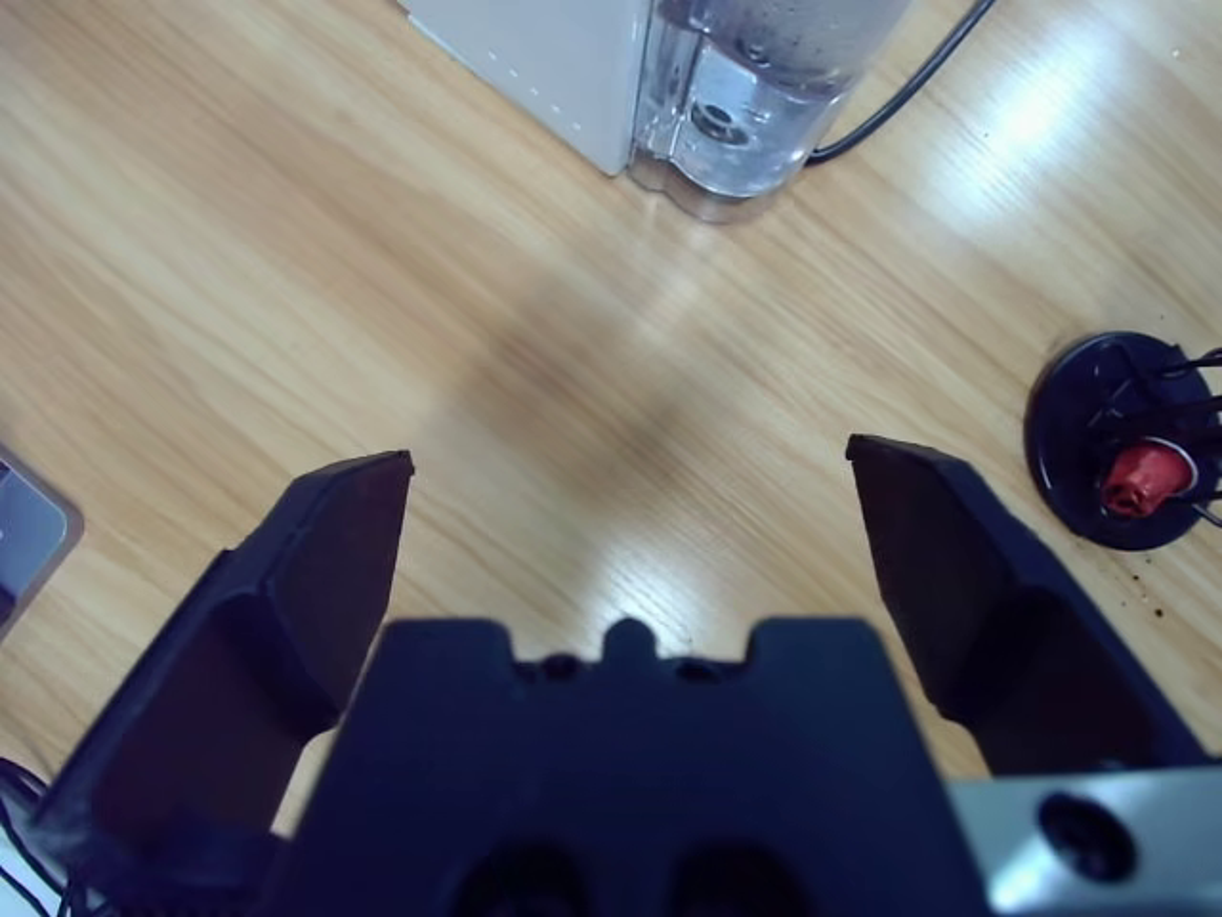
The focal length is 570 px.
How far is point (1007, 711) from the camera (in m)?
0.08
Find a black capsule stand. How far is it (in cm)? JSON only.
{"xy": [1127, 440], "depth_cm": 25.5}
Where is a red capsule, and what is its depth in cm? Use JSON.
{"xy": [1144, 476], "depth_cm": 24.3}
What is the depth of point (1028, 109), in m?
0.29
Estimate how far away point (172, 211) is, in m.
0.25
